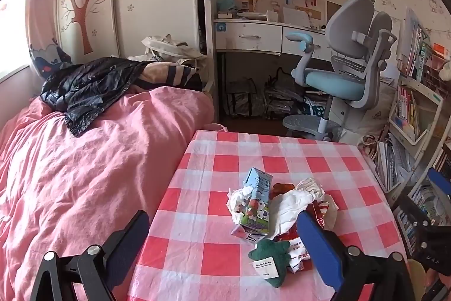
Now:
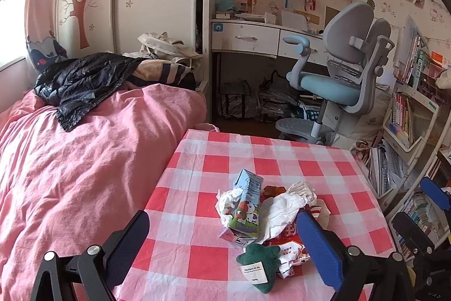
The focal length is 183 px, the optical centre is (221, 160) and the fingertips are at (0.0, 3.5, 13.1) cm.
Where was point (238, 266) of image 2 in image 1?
[250, 262]
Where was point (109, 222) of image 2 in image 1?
[120, 224]
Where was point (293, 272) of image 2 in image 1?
[303, 266]
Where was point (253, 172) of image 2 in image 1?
[262, 170]
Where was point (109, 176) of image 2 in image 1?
[122, 179]
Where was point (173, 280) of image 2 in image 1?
[187, 277]
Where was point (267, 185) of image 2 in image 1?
[276, 183]
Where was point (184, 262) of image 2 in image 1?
[198, 260]
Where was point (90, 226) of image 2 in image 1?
[104, 228]
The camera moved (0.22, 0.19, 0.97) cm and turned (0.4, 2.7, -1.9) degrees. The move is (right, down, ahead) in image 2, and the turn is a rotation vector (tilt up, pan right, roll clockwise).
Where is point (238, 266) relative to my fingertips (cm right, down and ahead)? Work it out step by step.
Same point in image 1: (250, 262)
Lens distortion: too large to triangulate
Depth: about 23.2 cm
Right of the camera: about 2.5 cm
Down from the camera: about 15.3 cm
From the fingertips = (right, down, depth) - fingertips = (2.5, 15.3, 23.2) - (0.0, 3.5, 13.1) = (2.5, 11.8, 10.1) cm
Is that point where the fingertips would close? no
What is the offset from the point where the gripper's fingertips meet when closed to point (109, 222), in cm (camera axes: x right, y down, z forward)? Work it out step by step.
Same point in image 1: (120, 224)
Lens distortion: too large to triangulate
Depth: about 24.2 cm
Right of the camera: about -18.1 cm
Down from the camera: about 10.0 cm
From the fingertips = (right, down, depth) - fingertips = (-18.1, 10.0, 24.2) - (0.0, 3.5, 13.1) = (-18.1, 6.5, 11.1) cm
Is that point where the fingertips would close? no
